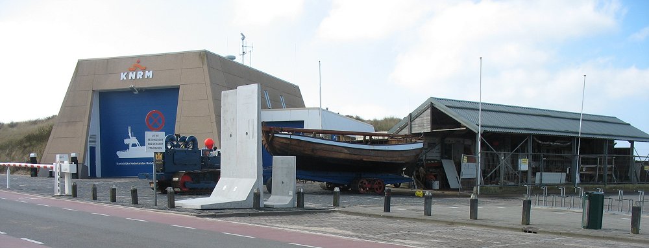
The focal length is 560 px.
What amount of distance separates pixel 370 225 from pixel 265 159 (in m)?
27.0

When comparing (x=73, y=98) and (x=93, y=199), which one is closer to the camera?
(x=93, y=199)

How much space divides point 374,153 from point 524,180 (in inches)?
469

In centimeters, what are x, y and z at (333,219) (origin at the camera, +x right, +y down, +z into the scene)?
(28, 282, 1664)

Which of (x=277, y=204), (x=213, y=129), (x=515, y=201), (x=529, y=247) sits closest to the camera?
(x=529, y=247)

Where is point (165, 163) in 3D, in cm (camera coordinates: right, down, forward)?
(-717, 179, 2545)

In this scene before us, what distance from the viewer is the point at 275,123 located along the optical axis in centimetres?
4188

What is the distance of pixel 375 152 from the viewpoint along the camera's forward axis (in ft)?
89.7

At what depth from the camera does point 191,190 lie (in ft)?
86.6

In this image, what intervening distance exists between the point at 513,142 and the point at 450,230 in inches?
917

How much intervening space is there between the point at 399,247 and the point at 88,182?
29925 millimetres

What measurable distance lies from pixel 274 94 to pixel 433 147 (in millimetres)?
21674

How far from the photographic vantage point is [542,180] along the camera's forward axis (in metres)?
33.0

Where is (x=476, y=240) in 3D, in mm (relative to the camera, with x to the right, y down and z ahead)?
(3325, 2563, 12359)

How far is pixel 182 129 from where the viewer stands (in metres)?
40.5

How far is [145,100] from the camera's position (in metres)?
42.3

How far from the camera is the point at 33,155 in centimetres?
4569

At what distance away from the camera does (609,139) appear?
37.0 m

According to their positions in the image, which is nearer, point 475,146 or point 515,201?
point 515,201

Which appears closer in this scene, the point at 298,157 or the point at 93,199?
the point at 93,199

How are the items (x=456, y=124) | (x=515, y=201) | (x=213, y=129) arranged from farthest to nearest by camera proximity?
(x=213, y=129) > (x=456, y=124) > (x=515, y=201)

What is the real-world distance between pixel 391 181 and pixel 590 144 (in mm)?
18291

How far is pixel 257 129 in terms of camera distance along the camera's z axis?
17812 millimetres
